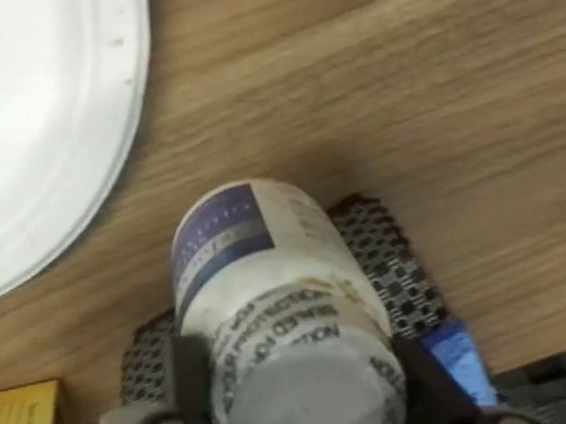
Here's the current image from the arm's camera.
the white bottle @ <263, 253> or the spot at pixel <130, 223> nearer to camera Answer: Comparing the white bottle @ <263, 253> with the spot at pixel <130, 223>, the nearer to the camera is the white bottle @ <263, 253>.
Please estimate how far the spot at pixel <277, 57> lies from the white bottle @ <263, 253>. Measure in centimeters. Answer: Measured point to point, the spot at pixel <277, 57> and the white bottle @ <263, 253> are 13.7 cm apart.
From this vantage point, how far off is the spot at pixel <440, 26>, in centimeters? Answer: Measured from the camera, the spot at pixel <440, 26> is 29.7 cm away.
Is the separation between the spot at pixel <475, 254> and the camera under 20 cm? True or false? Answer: False.
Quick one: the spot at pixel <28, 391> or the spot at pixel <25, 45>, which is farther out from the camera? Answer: Between the spot at pixel <28, 391> and the spot at pixel <25, 45>, the one that lies farther from the camera is the spot at pixel <28, 391>.
